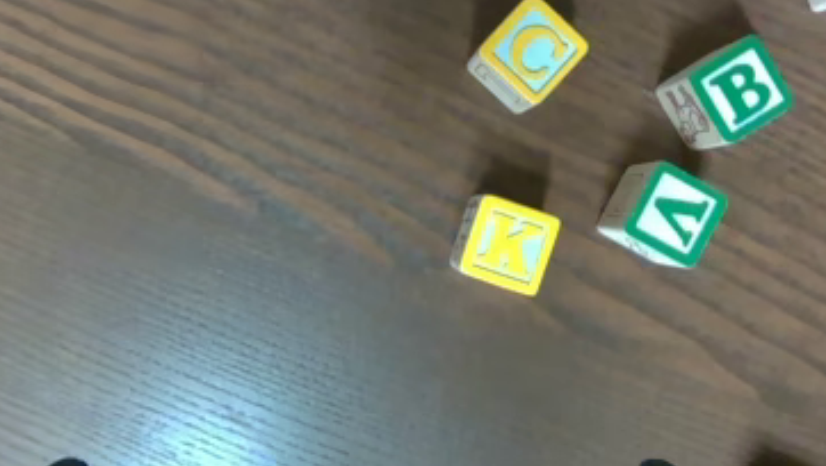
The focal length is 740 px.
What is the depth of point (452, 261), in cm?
28.9
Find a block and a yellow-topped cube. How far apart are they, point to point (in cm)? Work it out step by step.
Block: at (528, 55), depth ≈ 26.8 cm
Yellow-topped cube: at (509, 231), depth ≈ 26.9 cm
Gap across the image ≈ 6.4 cm
Depth gap = 26.9 - 26.8 = 0.1 cm
Distance = √(gap across the image² + depth gap²) = √(6.4² + 0.1²) = 6.4 cm
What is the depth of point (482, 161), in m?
0.298
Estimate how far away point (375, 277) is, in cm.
30.0
